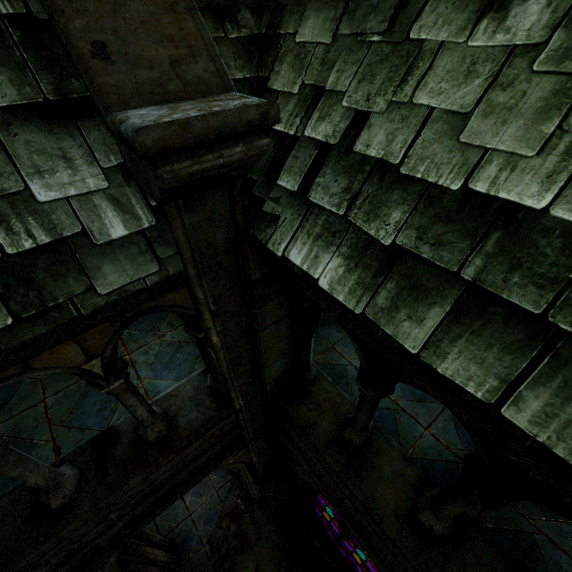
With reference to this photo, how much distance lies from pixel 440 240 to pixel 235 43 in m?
2.30

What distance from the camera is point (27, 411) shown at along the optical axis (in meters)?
4.63

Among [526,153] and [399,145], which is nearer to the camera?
[526,153]

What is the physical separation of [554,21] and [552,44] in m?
0.10

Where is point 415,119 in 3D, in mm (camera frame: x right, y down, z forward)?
(694, -896, 1537)

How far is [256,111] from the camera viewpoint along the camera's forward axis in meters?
1.35

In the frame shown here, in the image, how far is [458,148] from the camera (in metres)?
1.39

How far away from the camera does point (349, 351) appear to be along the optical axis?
5203 mm

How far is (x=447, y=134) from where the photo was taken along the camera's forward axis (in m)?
1.43

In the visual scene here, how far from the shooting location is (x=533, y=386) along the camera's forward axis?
3.65 ft

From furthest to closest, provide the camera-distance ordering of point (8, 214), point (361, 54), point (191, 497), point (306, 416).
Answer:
point (191, 497) → point (306, 416) → point (361, 54) → point (8, 214)

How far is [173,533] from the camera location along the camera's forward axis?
7480 mm

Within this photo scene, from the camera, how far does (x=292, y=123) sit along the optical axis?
6.95 feet

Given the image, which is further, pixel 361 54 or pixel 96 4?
pixel 361 54

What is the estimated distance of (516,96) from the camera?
1269 millimetres

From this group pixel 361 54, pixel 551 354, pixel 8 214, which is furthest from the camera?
pixel 361 54

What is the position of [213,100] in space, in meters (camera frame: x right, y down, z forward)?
(-0.37, -0.93, 1.44)

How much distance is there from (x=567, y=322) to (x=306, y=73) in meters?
2.17

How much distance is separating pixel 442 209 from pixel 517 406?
0.90 metres

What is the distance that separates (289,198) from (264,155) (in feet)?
1.67

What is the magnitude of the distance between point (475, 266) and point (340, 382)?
3.88 meters

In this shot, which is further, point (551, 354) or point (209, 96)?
point (209, 96)

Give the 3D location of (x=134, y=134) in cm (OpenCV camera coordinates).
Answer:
(-58, -58, 110)
